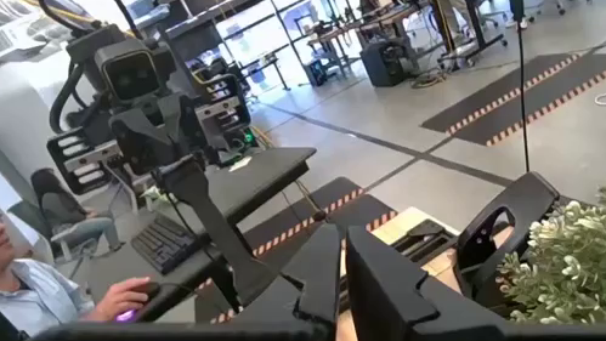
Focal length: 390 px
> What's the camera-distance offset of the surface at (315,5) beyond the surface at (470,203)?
I'd say 307 cm.
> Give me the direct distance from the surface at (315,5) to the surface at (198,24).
157 cm or so.
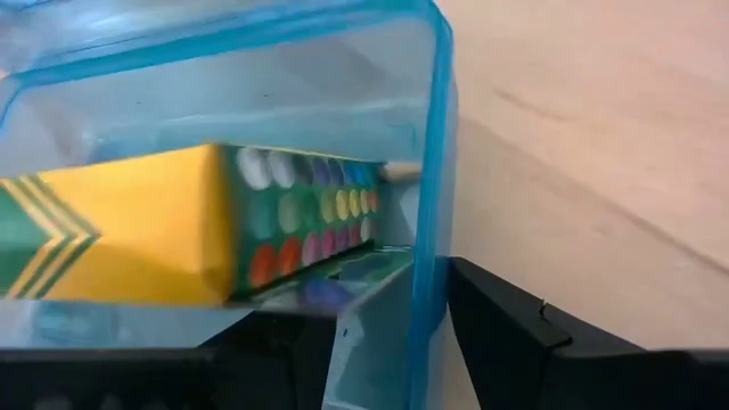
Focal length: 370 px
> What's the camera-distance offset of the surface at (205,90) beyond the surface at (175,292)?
I'd say 14 cm.
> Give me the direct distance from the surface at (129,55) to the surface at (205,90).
7 cm or so.
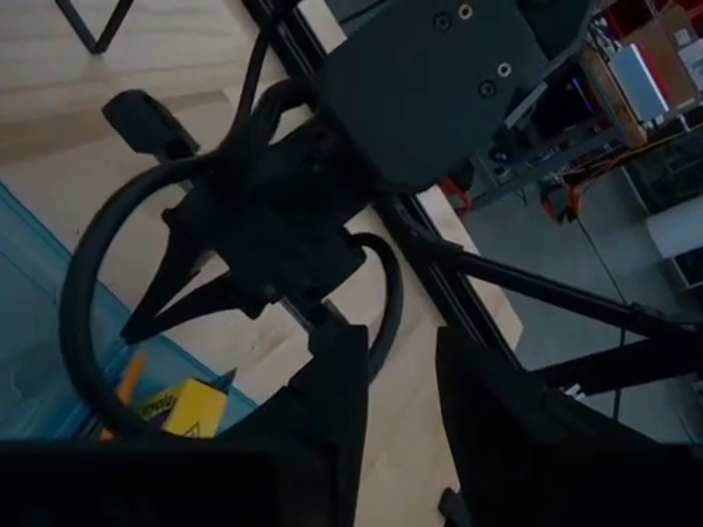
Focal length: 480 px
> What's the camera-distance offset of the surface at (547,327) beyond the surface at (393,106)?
I'd say 285 cm.
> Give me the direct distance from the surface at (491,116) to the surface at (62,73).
34 cm or so.
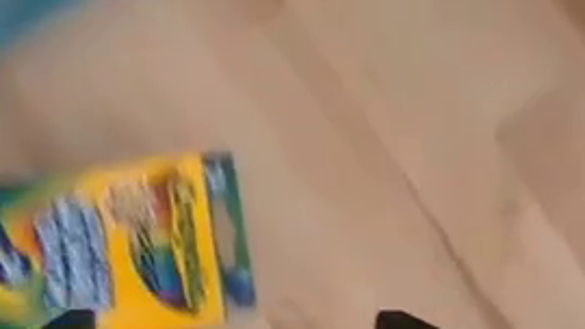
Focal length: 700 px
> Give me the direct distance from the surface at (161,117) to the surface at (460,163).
14 cm or so.
